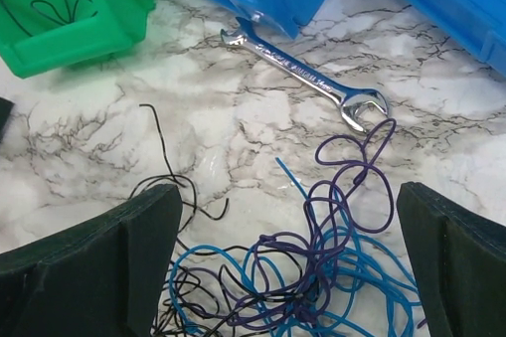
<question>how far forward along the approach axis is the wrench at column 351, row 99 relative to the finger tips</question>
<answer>10 centimetres more.</answer>
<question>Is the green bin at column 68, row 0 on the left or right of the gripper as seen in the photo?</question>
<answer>Should be left.</answer>
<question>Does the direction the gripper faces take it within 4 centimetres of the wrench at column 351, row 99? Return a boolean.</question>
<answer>False</answer>
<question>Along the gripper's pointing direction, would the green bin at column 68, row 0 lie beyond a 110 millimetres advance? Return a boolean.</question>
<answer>True</answer>
